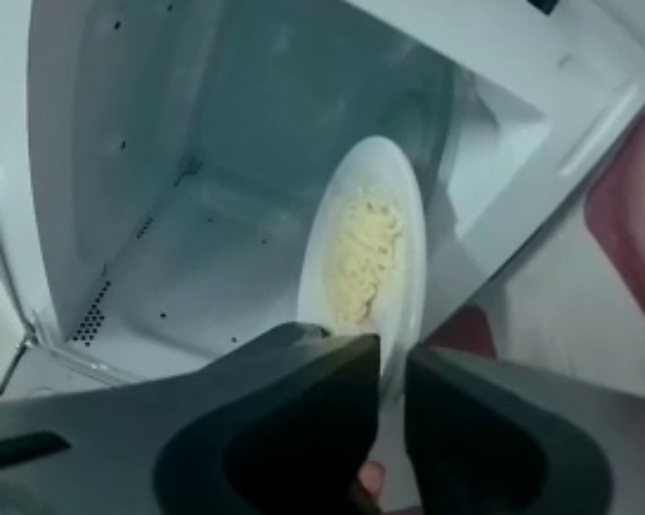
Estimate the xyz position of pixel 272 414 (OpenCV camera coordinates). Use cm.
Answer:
(-1.1, 3.3, 7.6)

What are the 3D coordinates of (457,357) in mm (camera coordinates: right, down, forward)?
(37, 30, 98)

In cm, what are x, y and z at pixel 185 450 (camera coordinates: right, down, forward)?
(-2.4, 3.4, 6.1)

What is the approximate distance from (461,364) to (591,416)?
3.8cm

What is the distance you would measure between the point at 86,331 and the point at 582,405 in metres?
0.307

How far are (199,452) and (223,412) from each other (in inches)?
0.40

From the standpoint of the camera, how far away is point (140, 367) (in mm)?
263

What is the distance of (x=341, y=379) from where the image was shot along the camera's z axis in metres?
0.097

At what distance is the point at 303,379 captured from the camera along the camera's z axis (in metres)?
0.087

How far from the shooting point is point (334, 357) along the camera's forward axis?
0.326ft

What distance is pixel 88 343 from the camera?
10.30 inches

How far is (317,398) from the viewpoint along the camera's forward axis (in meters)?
0.088

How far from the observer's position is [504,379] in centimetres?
8.1

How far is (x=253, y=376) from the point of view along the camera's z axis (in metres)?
0.086

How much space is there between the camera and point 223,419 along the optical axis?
7.0 cm
